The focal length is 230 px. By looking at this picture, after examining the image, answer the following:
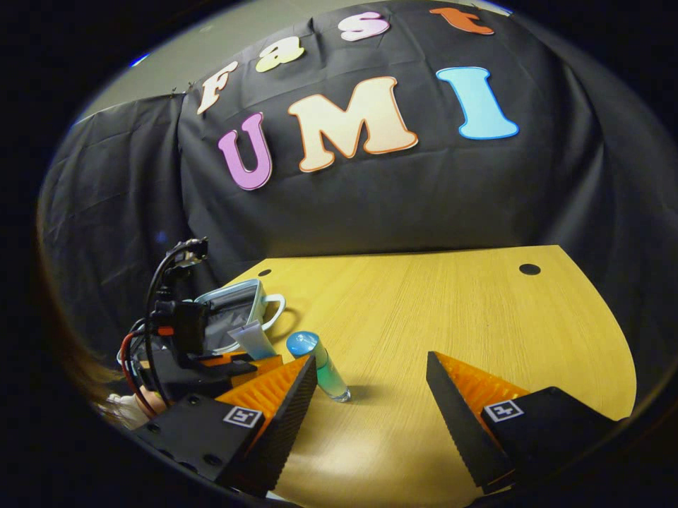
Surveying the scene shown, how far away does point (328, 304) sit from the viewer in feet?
1.74

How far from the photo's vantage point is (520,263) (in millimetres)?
424

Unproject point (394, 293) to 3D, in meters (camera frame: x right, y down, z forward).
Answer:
(0.126, 0.102, 0.499)

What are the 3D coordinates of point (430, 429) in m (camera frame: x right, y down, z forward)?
(0.099, 0.238, 0.174)

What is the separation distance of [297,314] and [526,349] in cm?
48.2

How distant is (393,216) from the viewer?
645 mm

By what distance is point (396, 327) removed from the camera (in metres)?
0.39

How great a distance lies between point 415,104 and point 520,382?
72.9cm

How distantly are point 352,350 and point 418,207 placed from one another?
18.18 inches

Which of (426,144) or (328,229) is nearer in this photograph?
(426,144)

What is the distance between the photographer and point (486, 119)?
394 mm

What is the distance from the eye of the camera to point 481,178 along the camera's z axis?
1.564 feet

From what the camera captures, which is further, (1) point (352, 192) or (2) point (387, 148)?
(1) point (352, 192)

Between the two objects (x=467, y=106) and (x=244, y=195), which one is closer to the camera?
(x=467, y=106)

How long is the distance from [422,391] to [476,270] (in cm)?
36.4

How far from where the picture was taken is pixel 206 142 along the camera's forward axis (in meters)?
0.83

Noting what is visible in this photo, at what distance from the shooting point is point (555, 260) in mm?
368

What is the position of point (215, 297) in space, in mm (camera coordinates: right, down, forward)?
(-367, 138, 586)

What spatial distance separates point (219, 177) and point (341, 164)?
0.61 meters

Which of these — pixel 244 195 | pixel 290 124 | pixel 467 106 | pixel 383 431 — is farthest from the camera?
pixel 244 195

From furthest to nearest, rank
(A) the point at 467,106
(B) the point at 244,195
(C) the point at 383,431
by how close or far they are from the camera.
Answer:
(B) the point at 244,195 → (A) the point at 467,106 → (C) the point at 383,431

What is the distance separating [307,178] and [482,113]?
22.71 inches

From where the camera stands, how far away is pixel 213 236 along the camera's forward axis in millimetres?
1061
